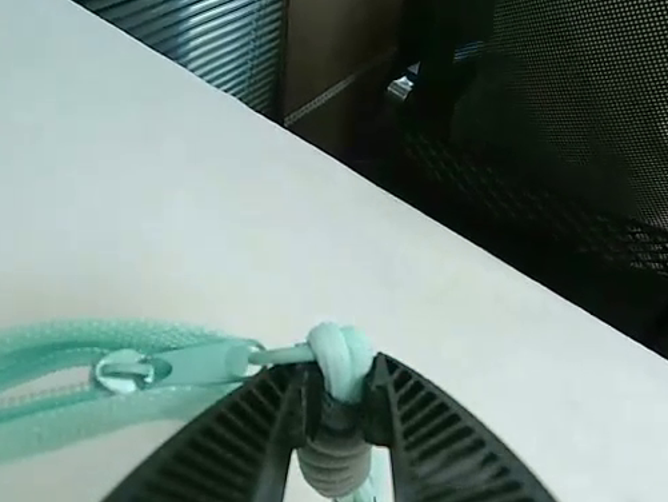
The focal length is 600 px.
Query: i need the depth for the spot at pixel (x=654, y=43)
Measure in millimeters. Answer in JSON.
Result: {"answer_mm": 568}
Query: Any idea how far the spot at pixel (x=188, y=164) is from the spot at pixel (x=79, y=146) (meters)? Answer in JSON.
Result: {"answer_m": 0.076}
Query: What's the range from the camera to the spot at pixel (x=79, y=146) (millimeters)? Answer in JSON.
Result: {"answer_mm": 446}
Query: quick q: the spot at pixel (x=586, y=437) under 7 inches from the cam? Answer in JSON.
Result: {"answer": false}
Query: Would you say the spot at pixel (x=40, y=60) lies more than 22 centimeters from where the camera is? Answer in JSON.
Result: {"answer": true}
